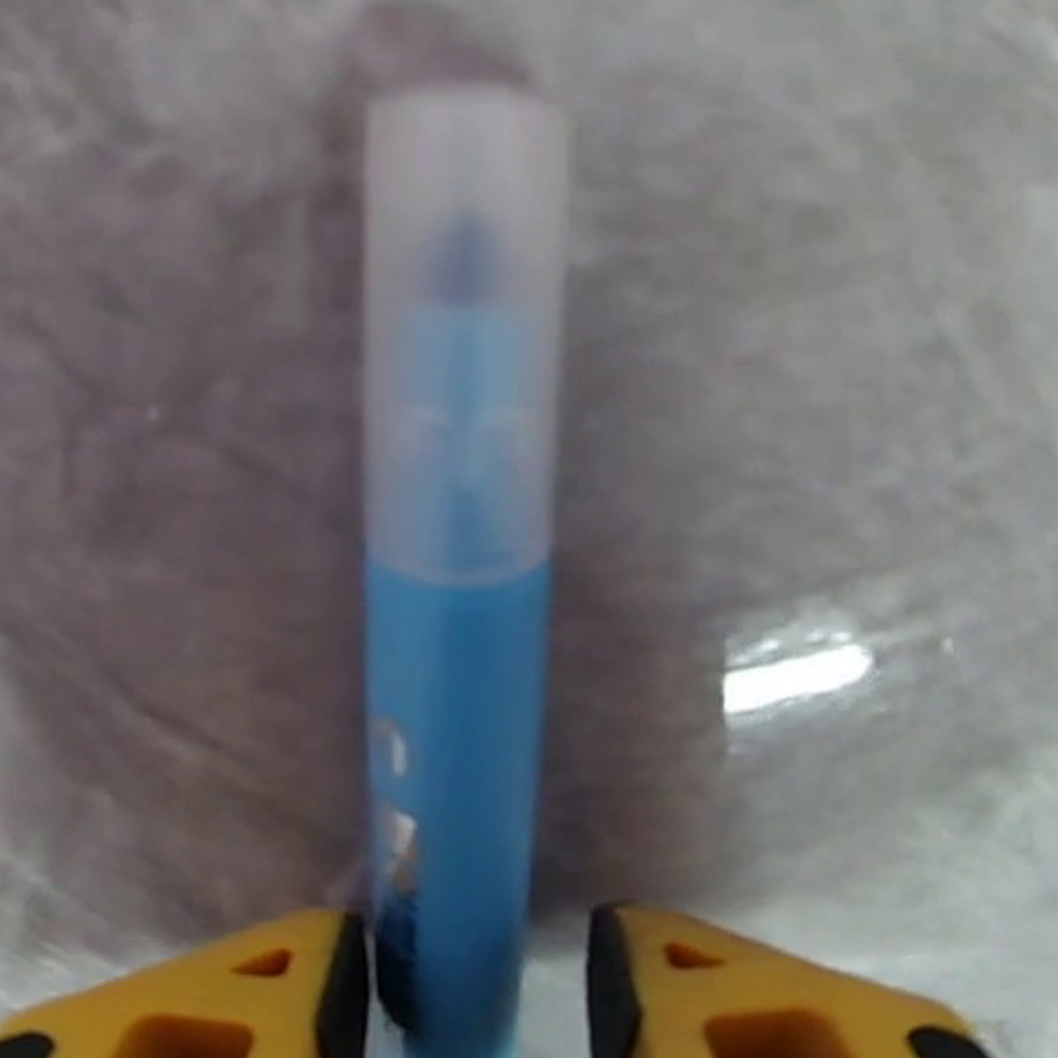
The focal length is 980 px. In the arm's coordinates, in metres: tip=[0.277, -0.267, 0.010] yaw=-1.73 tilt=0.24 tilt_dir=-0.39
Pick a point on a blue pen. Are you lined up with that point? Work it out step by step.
Blue pen: pixel (458, 755)
Where the gripper would land: (509, 939)
Gap right in the image ≈ -0.006 m
Gap up in the image ≈ 0.028 m
Image right, in the arm's axes = (cos(yaw), sin(yaw)) = (cos(-1.73), sin(-1.73)) = (-0.159, -0.987)
Image up, in the arm's axes = (-sin(yaw), cos(yaw)) = (0.987, -0.159)
Move = gap right · image right + gap up · image up = -0.006 · (-0.159, -0.987) + 0.028 · (0.987, -0.159) = (0.029, 0.001) m
Goal = tip + move = (0.277, -0.267) + (0.029, 0.001) = (0.306, -0.266) m
Distance to move = √(0.029² + 0.001²) = 0.029 m
Lined up (within 0.02 m)? 0.029 ≥ 0.02, so no
